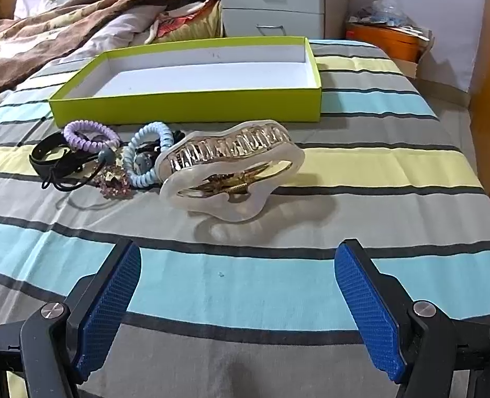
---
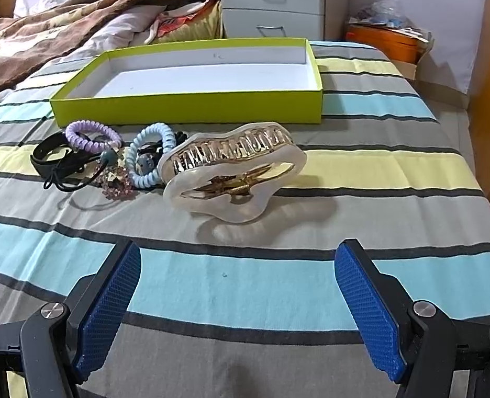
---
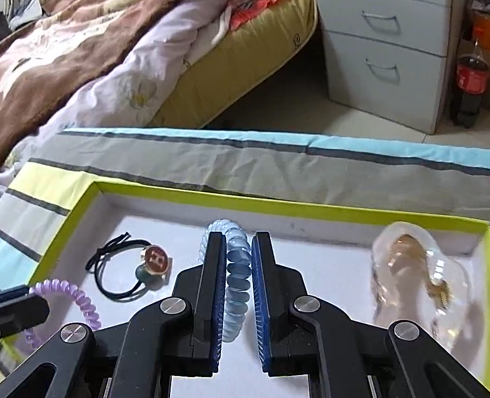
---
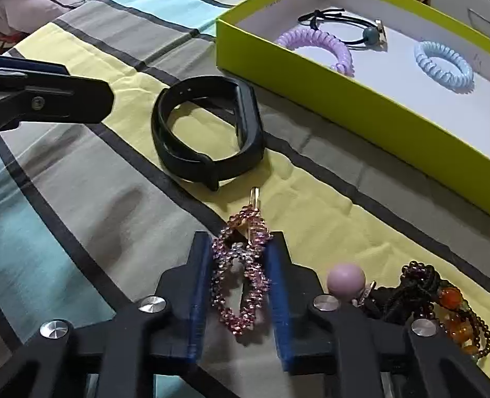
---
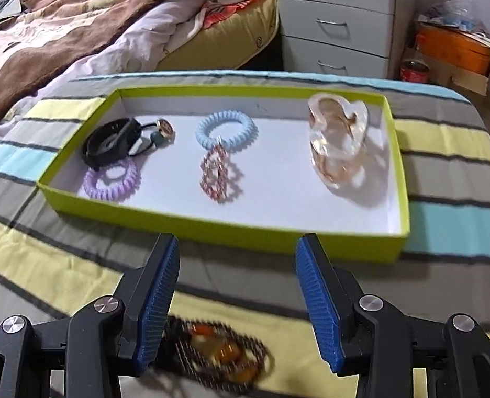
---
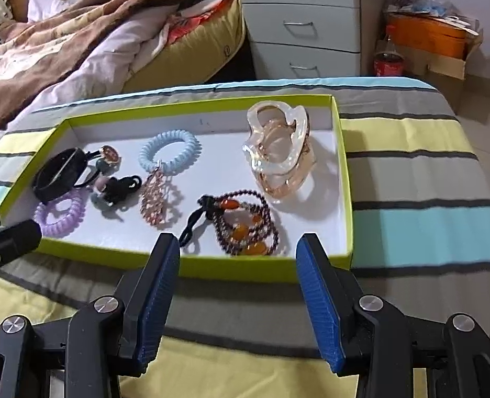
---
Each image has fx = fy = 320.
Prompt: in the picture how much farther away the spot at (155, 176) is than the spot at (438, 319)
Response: ~3.7 inches

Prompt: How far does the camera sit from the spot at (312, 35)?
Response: ~34.2 inches

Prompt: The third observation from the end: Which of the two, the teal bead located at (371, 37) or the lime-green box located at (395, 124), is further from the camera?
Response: The teal bead

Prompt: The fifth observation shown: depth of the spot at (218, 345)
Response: ~6.4 inches

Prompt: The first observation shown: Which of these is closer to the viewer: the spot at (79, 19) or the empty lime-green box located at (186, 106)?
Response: The empty lime-green box located at (186, 106)

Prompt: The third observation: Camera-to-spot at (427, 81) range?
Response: ~29.1 inches

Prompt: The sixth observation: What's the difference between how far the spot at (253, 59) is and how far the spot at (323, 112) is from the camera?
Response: ~31.4 inches

